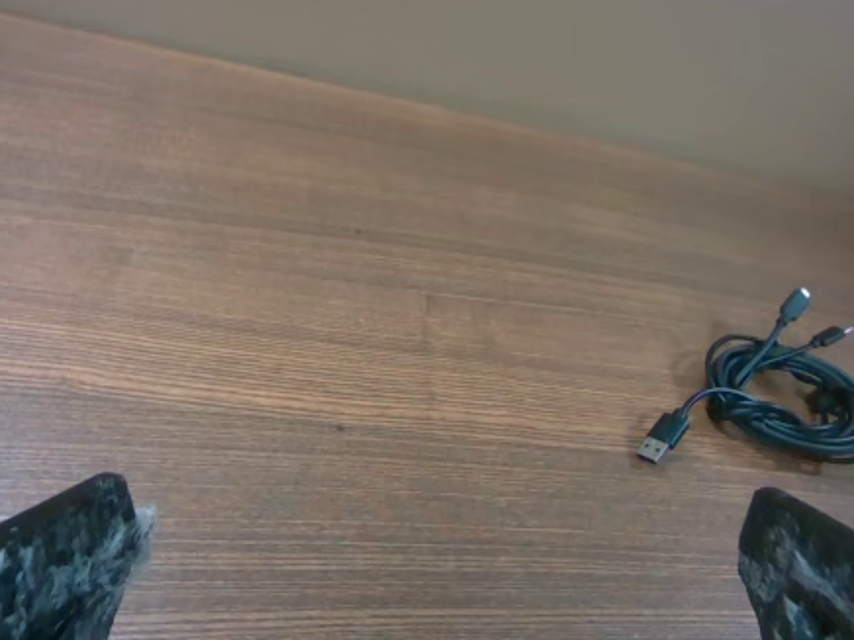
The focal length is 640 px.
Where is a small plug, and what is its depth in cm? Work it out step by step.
Location: (670, 427)
Edges: (647, 460), (680, 413)
Span in pixels = sqrt((680 - 647)^2 + (460 - 413)^2) = 57 px
Real span: about 3.1 cm
Distance from the camera = focal length * real span / span in pixels = 640 * 3.1 / 57 = 34.8 cm
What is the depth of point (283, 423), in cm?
28.4
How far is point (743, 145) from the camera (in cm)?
67.6
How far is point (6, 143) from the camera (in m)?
0.384
